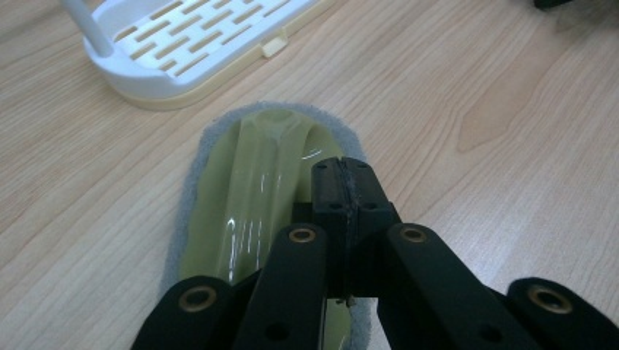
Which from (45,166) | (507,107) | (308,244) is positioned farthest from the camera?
(507,107)

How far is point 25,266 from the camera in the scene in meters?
0.14

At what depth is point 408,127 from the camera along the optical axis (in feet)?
0.57

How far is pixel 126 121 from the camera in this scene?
6.68 inches

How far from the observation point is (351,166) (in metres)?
0.11

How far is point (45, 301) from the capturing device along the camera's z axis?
13.3 cm

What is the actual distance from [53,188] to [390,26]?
212 mm

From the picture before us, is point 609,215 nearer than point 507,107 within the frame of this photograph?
Yes

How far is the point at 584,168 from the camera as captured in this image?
0.17 meters

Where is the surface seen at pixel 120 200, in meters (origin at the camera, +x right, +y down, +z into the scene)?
(-0.091, 0.012, 0.152)

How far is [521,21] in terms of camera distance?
0.21 meters

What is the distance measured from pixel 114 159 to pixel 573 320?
18.3 cm

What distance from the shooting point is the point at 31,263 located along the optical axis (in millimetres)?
139

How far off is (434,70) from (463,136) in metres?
0.05

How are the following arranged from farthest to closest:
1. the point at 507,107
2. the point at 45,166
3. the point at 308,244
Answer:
the point at 507,107, the point at 45,166, the point at 308,244

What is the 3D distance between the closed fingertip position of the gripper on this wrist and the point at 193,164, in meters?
0.09

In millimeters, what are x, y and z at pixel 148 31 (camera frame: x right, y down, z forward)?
(-92, -82, 179)

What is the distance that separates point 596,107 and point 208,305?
0.24 metres

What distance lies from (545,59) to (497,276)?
0.15 metres

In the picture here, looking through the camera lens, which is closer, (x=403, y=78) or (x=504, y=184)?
(x=504, y=184)

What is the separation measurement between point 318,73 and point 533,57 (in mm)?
139

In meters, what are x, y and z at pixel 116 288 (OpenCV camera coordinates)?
(-0.084, 0.049, 0.136)

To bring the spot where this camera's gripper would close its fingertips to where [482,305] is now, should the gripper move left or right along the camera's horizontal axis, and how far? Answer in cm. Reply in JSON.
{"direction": "right", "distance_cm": 2.0}

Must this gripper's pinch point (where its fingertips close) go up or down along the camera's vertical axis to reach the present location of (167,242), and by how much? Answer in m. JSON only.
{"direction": "down", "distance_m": 0.024}

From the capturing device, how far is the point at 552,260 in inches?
5.82

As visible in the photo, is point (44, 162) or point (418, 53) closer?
point (44, 162)

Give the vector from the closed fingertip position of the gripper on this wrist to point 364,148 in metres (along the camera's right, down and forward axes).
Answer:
(0.019, -0.022, 0.054)
